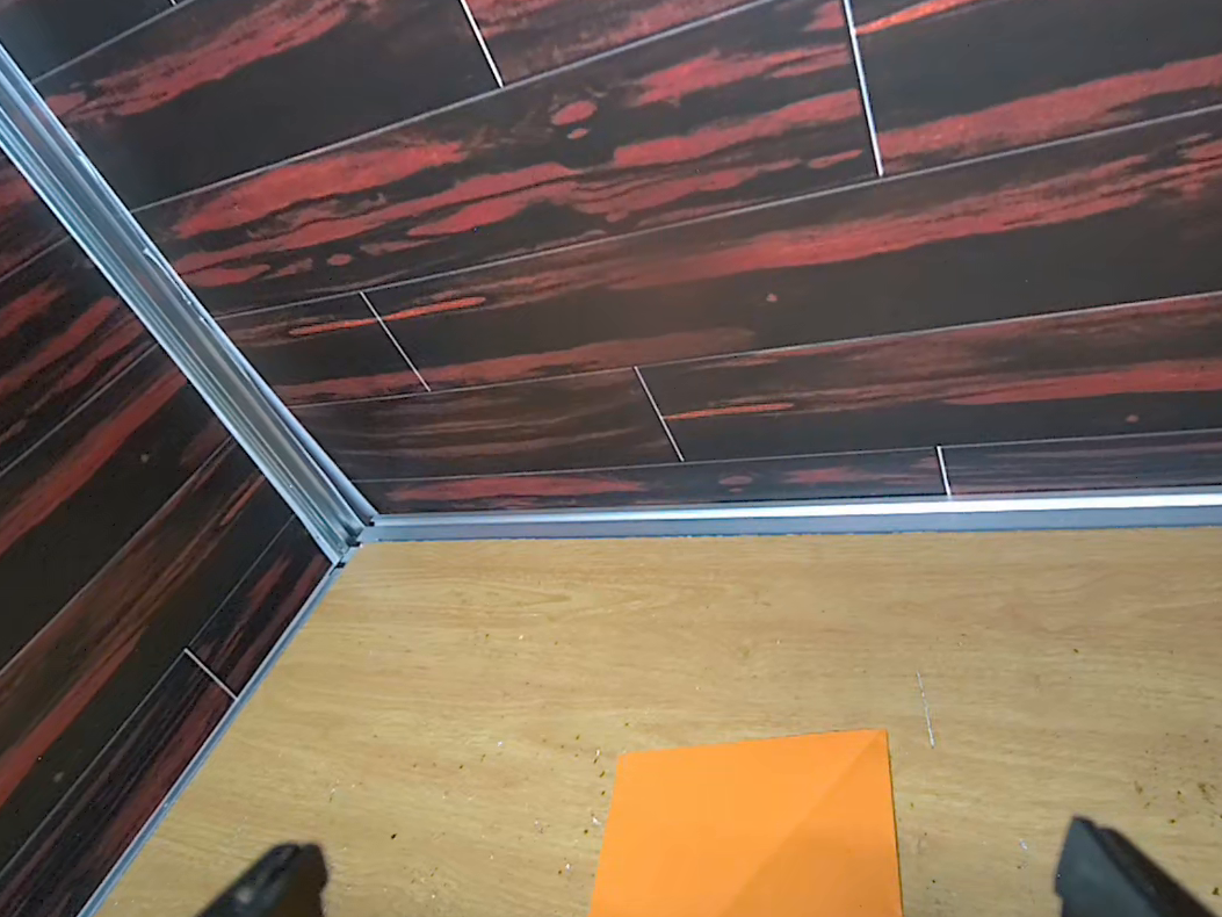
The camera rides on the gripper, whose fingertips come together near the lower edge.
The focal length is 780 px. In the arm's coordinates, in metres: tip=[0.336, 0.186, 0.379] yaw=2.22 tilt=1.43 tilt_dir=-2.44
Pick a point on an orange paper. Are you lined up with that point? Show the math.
Orange paper: at (749, 858)
Spot straight below the gripper: below the image
Gap right in the image ≈ -0.085 m
Gap up in the image ≈ 0.200 m
Image right, in the arm's axes = (cos(yaw), sin(yaw)) = (cos(2.22), sin(2.22)) = (-0.605, 0.797)
Image up, in the arm's axes = (-sin(yaw), cos(yaw)) = (-0.797, -0.605)
Move = gap right × image right + gap up × image up = -0.085 × (-0.605, 0.797) + 0.200 × (-0.797, -0.605) = (-0.108, -0.189) m
Goal = tip + move = (0.336, 0.186) + (-0.108, -0.189) = (0.228, -0.003) m
Length of the move = √((-0.108)² + (-0.189)²) = 0.218 m
Lined up (within 0.02 m)? 0.218 ≥ 0.02, so no
